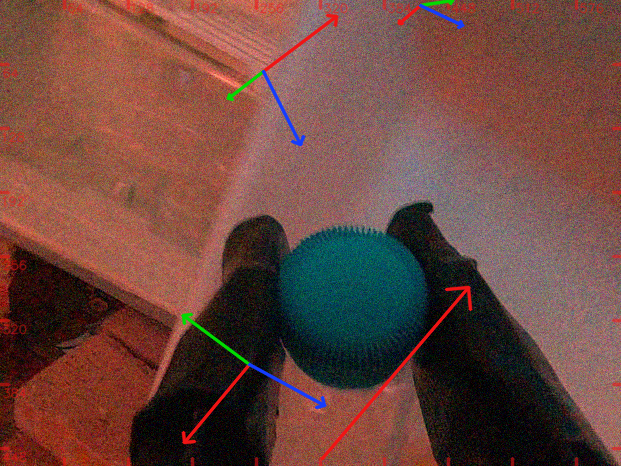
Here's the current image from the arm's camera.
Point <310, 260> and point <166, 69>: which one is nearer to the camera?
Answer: Point <310, 260>.
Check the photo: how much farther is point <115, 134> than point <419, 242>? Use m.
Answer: 0.358 m.
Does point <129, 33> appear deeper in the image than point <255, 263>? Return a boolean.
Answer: True
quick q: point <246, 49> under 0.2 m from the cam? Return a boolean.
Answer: False
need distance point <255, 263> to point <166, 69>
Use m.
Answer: 0.376 m.
